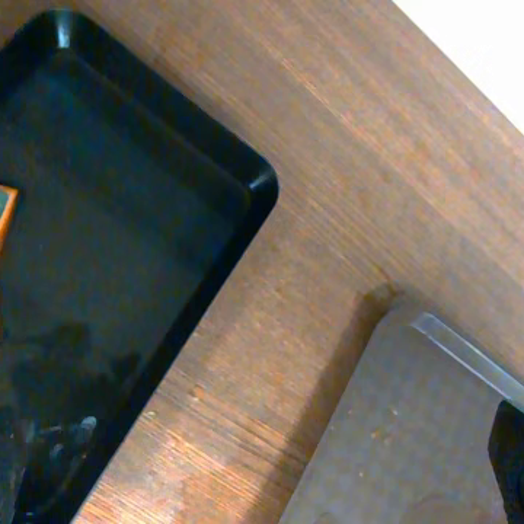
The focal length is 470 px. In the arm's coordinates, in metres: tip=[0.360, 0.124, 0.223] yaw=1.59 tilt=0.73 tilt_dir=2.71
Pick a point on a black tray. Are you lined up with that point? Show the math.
Black tray: pixel (147, 188)
Where the gripper would land if lowered vertically: (128, 375)
Gap right in the picture ≈ 0.004 m
Gap up in the picture ≈ 0.128 m
Picture right, in the arm's axes = (cos(yaw), sin(yaw)) = (cos(1.59), sin(1.59)) = (-0.019, 1.000)
Picture up, in the arm's axes = (-sin(yaw), cos(yaw)) = (-1.000, -0.019)
Move = gap right * picture right + gap up * picture up = 0.004 * (-0.019, 1.000) + 0.128 * (-1.000, -0.019) = (-0.128, 0.002) m
New position = tip + move = (0.360, 0.124) + (-0.128, 0.002) = (0.232, 0.126) m
Distance to move = sqrt((-0.128)^2 + 0.002^2) = 0.128 m
Lined up (within 0.02 m)? 0.128 >= 0.02, so no
